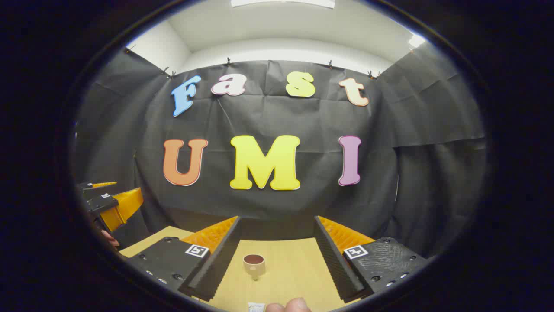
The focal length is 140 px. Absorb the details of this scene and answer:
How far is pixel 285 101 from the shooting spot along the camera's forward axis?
2.218 ft

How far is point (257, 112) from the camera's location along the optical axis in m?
0.668

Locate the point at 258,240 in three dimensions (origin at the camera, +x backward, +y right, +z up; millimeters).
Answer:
(-672, -84, -426)

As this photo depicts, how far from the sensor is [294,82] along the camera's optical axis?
68.3cm

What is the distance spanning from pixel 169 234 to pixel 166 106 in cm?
89.4

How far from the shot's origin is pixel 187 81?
0.658 metres

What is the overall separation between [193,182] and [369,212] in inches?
40.38

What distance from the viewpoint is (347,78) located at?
0.685m

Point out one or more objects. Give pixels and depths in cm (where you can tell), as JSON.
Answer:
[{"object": "desktop", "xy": [298, 264], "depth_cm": 44.0}, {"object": "cup", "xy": [254, 264]}]

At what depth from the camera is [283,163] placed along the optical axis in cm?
66.5

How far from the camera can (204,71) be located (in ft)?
2.177

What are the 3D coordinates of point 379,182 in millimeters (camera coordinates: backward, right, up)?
(-685, 629, -88)

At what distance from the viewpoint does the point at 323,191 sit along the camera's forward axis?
0.675 meters

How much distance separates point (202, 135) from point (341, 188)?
79.3 centimetres

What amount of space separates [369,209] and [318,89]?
864 mm
